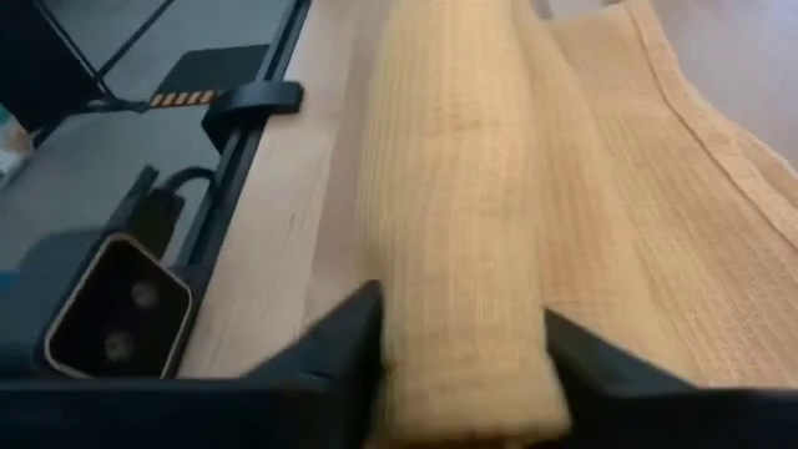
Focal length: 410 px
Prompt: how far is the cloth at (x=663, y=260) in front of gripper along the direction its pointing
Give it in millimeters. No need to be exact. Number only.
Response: 29

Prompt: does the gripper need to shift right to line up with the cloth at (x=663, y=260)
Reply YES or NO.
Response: YES

